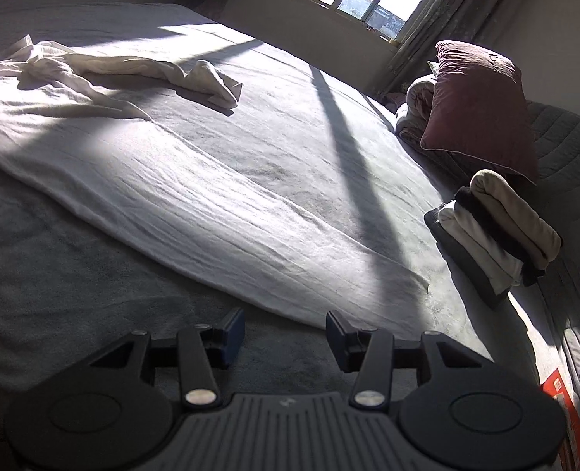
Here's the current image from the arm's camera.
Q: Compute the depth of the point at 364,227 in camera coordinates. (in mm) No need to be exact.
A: 319 mm.
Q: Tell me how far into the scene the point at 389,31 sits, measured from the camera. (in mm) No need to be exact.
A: 2073 mm.
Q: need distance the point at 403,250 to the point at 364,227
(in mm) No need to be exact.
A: 61 mm.
